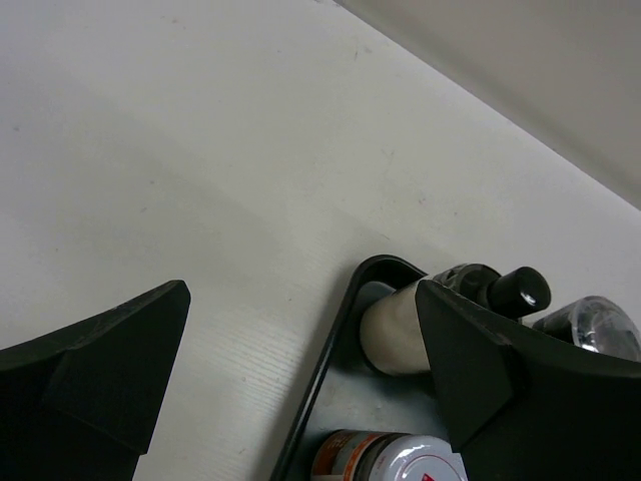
(1) does the tool need to go right to center on the small jar at pixel (351,455)
Solution: Yes.
(2) Tell me the distance from the camera to the black rectangular tray at pixel (348,396).
Solution: Its depth is about 11.6 inches.
(3) Tell me the sideways distance I'd have to cover to line up with the black rectangular tray at pixel (348,396).
Solution: It's 1.2 inches to the right.
